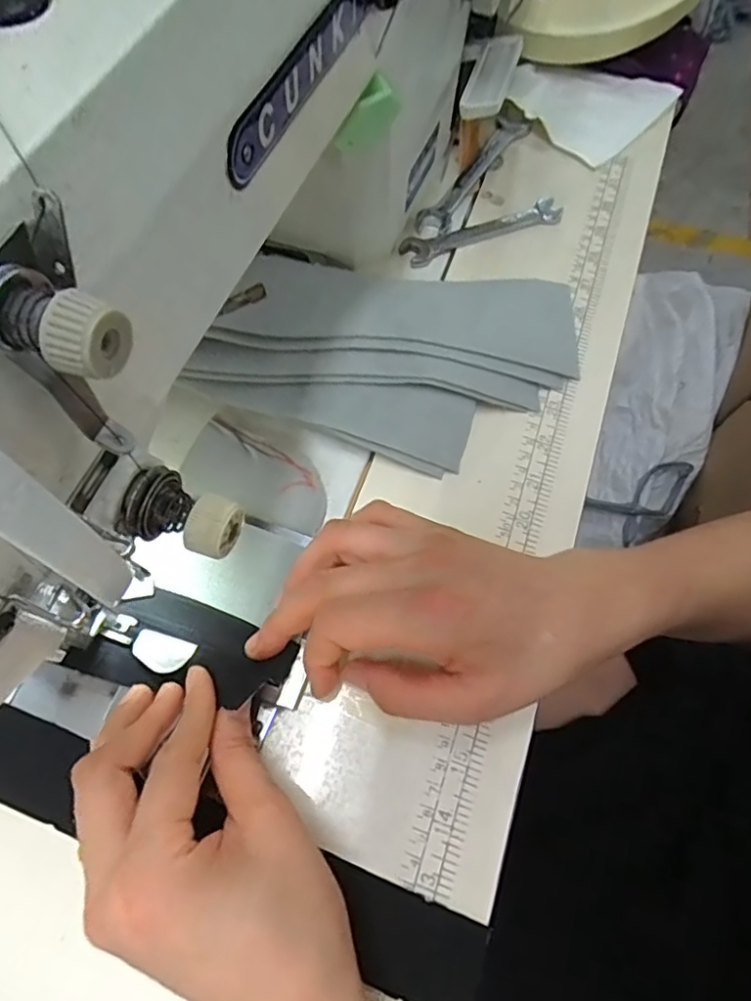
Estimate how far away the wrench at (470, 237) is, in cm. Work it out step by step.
Opposite edges: (400, 255), (562, 209)
Actual size across the line of sight ≈ 11.6 cm
Size in the image = √((562 - 400)² + (255 - 209)²) = 168 px
Focal length ≈ 580 px
Distance from the camera = focal length · actual size / size in the image = 580 · 11.6 / 168 = 40.0 cm
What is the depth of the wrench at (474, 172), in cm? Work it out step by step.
Opposite edges: (521, 119), (421, 237)
Actual size across the line of sight ≈ 11.2 cm
Size in the image = √((521 - 421)² + (237 - 119)²) = 155 px
Distance from the camera = focal length · actual size / size in the image = 580 · 11.2 / 155 = 41.9 cm
